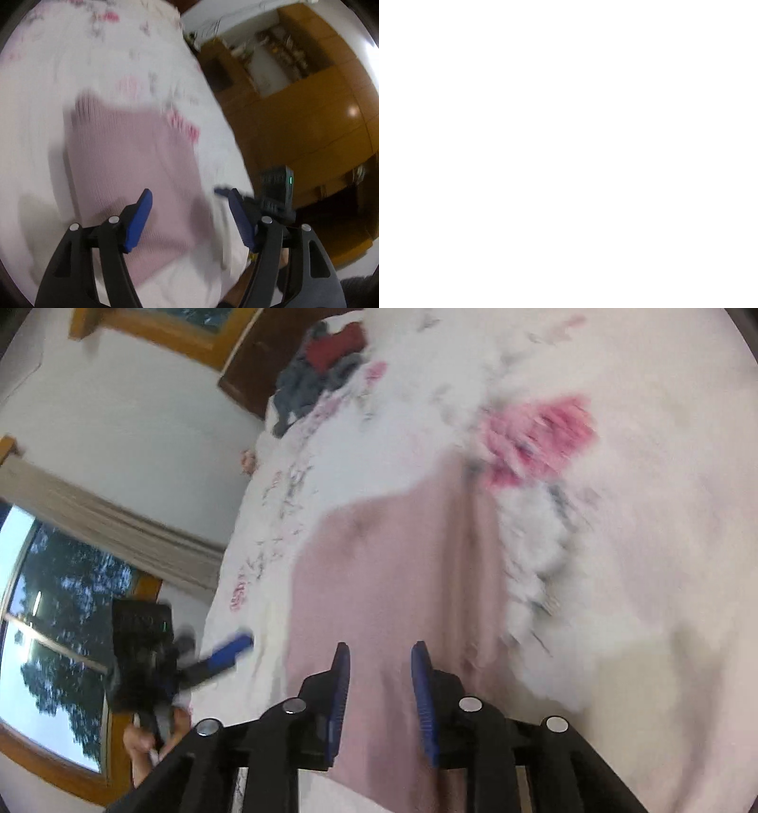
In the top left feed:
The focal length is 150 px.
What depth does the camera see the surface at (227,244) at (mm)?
286
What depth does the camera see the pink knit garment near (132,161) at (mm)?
210
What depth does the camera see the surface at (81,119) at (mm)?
166
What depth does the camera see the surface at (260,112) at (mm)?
1427
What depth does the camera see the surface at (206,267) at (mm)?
214
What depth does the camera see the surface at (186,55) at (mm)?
679
